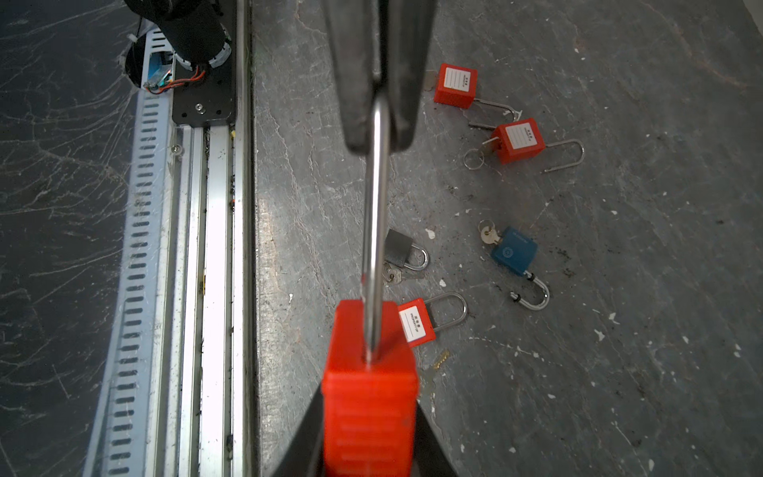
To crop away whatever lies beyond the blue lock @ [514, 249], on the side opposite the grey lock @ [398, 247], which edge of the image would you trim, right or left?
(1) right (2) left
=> 1
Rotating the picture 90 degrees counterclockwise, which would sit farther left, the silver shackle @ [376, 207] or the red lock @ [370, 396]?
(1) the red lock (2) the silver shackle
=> 2
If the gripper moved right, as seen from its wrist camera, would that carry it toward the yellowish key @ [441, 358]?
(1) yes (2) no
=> 1
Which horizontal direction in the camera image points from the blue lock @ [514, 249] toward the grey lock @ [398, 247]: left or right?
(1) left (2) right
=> 1
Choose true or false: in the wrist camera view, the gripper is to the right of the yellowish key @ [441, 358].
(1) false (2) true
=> 1
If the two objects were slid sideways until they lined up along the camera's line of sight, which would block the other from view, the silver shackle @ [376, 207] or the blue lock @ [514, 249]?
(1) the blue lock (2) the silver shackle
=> 2
